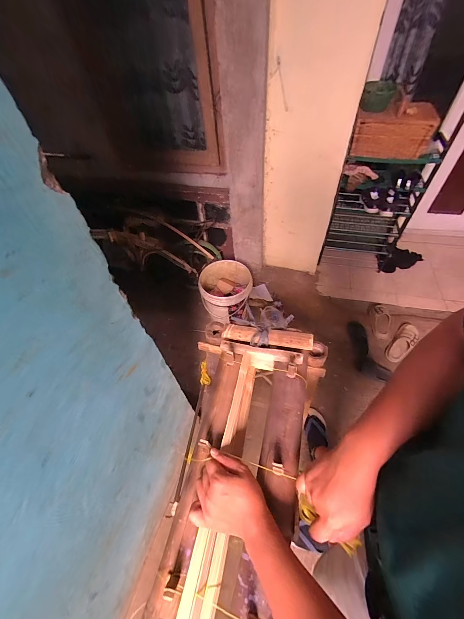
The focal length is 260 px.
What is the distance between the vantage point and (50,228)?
37.2cm

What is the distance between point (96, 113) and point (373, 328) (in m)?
1.945

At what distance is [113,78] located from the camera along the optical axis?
1.256 m

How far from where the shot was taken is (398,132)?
137.9cm

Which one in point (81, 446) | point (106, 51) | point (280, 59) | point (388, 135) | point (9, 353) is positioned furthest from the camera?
point (388, 135)

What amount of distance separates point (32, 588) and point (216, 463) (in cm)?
47.1

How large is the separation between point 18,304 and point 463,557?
54.0 cm

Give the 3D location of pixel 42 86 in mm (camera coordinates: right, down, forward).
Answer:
(-859, -1010, 1171)

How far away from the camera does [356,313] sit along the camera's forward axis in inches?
69.02

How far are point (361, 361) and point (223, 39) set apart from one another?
5.216 ft

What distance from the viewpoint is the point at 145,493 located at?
0.936 m

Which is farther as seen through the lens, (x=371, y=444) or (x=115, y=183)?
(x=115, y=183)

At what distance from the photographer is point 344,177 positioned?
5.452 feet

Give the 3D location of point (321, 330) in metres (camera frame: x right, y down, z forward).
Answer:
(0.584, 0.138, 1.686)

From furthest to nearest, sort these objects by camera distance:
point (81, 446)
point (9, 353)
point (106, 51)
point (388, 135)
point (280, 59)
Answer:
point (388, 135)
point (106, 51)
point (280, 59)
point (81, 446)
point (9, 353)

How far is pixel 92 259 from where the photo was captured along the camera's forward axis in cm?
45.8

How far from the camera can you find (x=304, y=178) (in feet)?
4.736

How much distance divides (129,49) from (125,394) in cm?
149.9

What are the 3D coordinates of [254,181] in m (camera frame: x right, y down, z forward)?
(0.111, -0.641, 1.293)

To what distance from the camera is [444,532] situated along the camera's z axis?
0.235 m

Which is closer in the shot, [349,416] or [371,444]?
[371,444]

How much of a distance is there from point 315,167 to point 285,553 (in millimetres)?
1550
